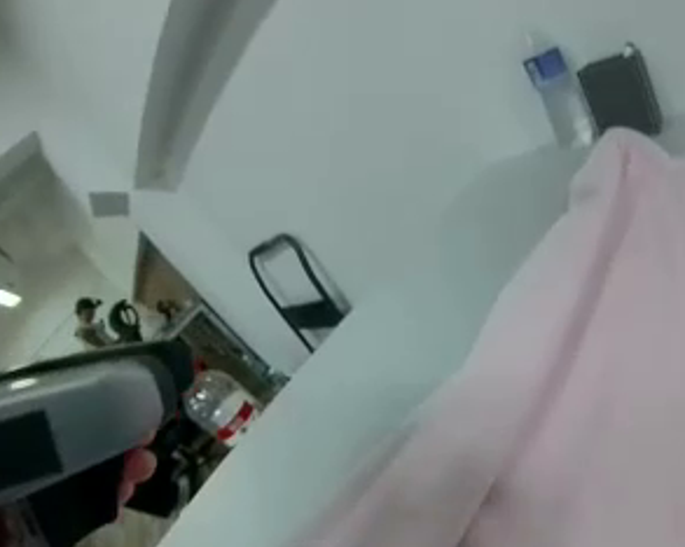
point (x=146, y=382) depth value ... 9.5 cm
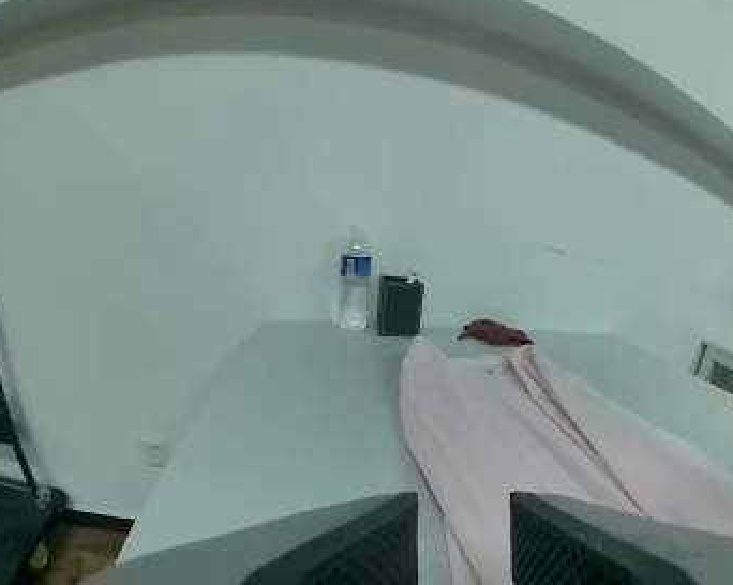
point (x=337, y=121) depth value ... 68.2 cm
